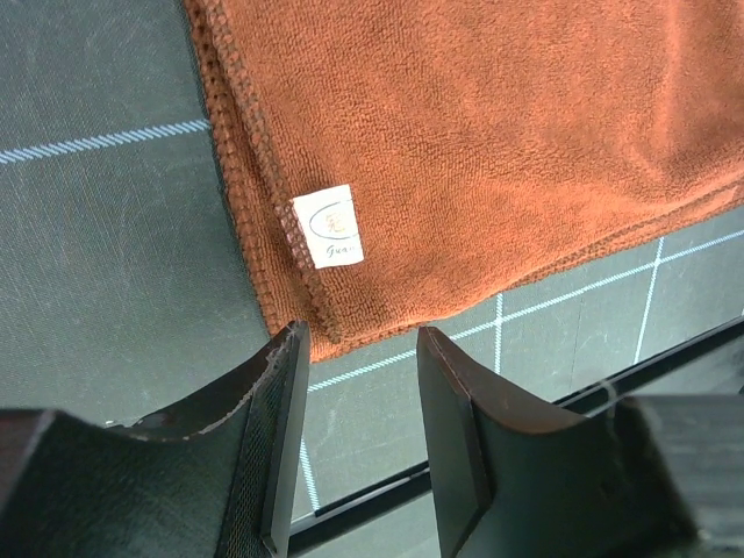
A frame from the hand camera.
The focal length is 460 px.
### Let's figure out how wide the small white label located at <327, 217> is.
19 mm

### how long the small white label located at <327, 217> in real life
27 mm

